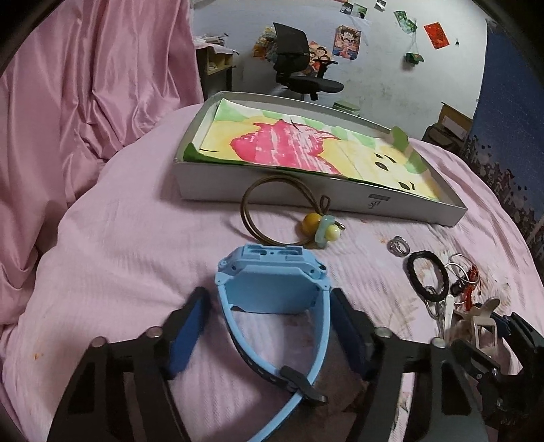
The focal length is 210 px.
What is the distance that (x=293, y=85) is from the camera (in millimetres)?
1279

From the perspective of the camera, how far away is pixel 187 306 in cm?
8.5

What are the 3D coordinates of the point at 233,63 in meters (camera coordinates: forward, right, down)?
(1.376, -0.314, -1.557)

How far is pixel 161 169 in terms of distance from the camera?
175 millimetres

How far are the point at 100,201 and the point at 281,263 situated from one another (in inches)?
6.64

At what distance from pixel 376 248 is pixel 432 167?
9.48 inches

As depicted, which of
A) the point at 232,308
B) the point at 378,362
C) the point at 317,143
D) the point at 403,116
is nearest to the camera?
the point at 378,362

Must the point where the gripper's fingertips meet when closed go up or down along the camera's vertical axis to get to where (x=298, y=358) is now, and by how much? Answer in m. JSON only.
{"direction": "down", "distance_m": 0.022}

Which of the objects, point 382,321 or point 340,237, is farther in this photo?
point 340,237

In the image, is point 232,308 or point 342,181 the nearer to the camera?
point 232,308

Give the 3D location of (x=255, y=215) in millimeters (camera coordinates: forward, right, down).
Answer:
(151, -9, -16)

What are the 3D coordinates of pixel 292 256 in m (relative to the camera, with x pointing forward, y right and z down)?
(0.091, 0.010, 0.009)

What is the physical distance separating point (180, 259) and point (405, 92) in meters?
2.573

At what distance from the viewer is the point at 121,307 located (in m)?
0.084

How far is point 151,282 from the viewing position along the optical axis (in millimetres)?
99

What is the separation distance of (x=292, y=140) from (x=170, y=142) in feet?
0.505

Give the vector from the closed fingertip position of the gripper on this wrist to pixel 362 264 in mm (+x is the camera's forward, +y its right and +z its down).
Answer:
(4, 66, -16)

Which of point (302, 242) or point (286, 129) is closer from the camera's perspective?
point (302, 242)

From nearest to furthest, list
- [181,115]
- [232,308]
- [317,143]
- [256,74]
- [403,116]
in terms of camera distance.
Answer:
[232,308]
[317,143]
[181,115]
[256,74]
[403,116]

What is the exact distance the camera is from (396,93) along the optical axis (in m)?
1.514

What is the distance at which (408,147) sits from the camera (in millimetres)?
296

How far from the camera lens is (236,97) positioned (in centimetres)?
28.6

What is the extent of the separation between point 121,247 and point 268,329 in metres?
0.105

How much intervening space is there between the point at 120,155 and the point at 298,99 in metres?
1.966

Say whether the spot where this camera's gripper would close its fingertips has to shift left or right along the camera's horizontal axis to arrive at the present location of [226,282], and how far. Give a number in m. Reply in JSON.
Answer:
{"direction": "left", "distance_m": 0.018}

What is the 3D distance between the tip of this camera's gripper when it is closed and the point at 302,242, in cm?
3.9

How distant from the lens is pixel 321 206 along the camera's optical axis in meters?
0.150
